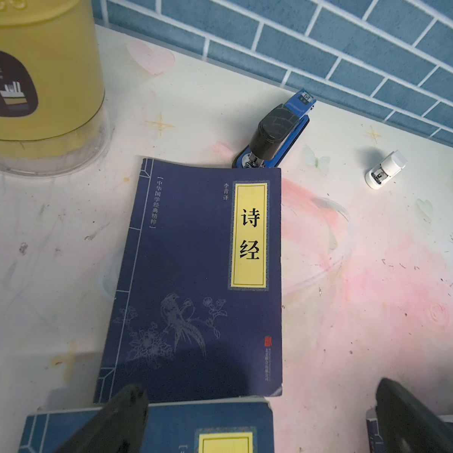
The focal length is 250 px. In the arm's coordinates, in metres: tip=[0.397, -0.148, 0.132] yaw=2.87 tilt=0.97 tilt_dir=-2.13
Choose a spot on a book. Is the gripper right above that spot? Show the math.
Book: at (194, 335)
Spot straight below the gripper: (204, 379)
Offset right in the image ≈ -0.010 m
Offset up in the image ≈ 0.027 m
Image right, in the arm's axes = (cos(yaw), sin(yaw)) = (cos(2.87), sin(2.87)) = (-0.963, 0.268)
Image up, in the arm's axes = (-sin(yaw), cos(yaw)) = (-0.268, -0.963)
Move = offset right × image right + offset up × image up = -0.010 × (-0.963, 0.268) + 0.027 × (-0.268, -0.963) = (0.002, -0.029) m
New position = tip + move = (0.397, -0.148) + (0.002, -0.029) = (0.399, -0.177) m
Distance to move = √(0.002² + (-0.029)²) = 0.029 m
Lined up (within 0.02 m)? 0.029 ≥ 0.02, so no
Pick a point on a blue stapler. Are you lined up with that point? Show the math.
Blue stapler: at (282, 125)
Spot straight below the gripper: (204, 379)
Offset right in the image ≈ 0.048 m
Offset up in the image ≈ 0.205 m
Image right, in the arm's axes = (cos(yaw), sin(yaw)) = (cos(2.87), sin(2.87)) = (-0.963, 0.268)
Image up, in the arm's axes = (-sin(yaw), cos(yaw)) = (-0.268, -0.963)
Move = offset right × image right + offset up × image up = 0.048 × (-0.963, 0.268) + 0.205 × (-0.268, -0.963) = (-0.101, -0.185) m
New position = tip + move = (0.397, -0.148) + (-0.101, -0.185) = (0.296, -0.333) m
Distance to move = √((-0.101)² + (-0.185)²) = 0.211 m
Lined up (within 0.02 m)? 0.211 ≥ 0.02, so no
